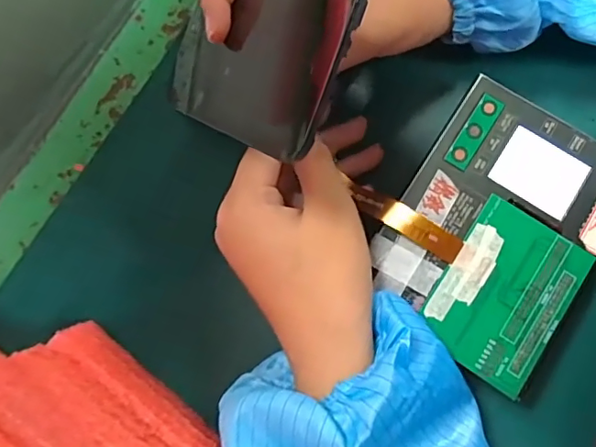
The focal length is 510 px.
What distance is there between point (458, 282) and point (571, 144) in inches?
3.43

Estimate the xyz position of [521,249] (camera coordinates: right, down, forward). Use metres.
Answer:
(0.105, 0.013, 0.228)

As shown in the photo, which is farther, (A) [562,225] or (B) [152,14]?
(B) [152,14]

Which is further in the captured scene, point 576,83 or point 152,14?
point 152,14

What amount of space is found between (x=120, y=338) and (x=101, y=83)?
144 mm

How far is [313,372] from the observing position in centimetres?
22.1

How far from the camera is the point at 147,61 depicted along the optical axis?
1.039 feet

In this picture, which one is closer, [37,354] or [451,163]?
[451,163]

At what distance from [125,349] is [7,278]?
81 millimetres

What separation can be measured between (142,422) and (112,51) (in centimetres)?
20.3

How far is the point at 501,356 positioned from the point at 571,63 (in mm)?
163

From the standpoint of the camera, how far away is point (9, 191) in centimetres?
33.5

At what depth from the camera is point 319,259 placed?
219mm

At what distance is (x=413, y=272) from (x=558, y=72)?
0.14 metres

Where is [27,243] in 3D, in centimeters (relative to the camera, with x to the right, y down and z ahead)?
(-14.4, 0.8, 32.9)

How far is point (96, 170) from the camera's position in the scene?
0.32m

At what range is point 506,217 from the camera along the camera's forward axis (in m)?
0.23

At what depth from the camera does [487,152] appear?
235 millimetres

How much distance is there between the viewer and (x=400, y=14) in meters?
0.22

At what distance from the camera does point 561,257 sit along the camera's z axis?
8.77 inches

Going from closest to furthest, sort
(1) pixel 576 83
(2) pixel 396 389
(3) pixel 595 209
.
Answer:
(2) pixel 396 389 → (3) pixel 595 209 → (1) pixel 576 83

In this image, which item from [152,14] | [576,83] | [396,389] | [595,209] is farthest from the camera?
[152,14]

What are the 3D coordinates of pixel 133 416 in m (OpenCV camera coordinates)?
(-0.071, 0.086, 0.275)
